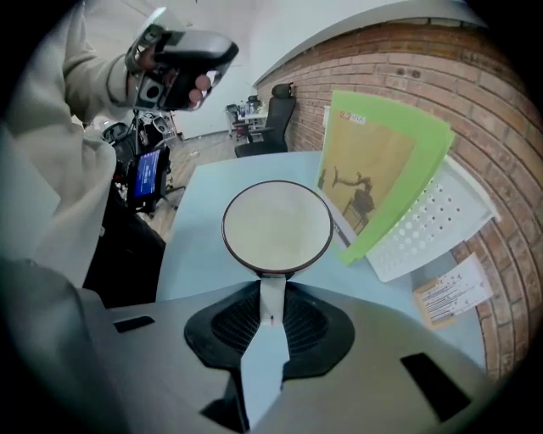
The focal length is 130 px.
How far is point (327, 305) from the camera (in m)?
0.064
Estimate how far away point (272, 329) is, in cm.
15.9
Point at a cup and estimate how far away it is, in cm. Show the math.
Location: (277, 224)
Opposite edges: (223, 226), (331, 226)
Size in pixels = 331 - 223 = 108 px
Real size: about 8.3 cm
Depth = focal length * real size / size in pixels = 130 * 8.3 / 108 = 10.0 cm
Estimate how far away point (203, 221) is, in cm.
30.5
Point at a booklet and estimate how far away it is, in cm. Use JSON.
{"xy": [378, 169], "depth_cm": 11.1}
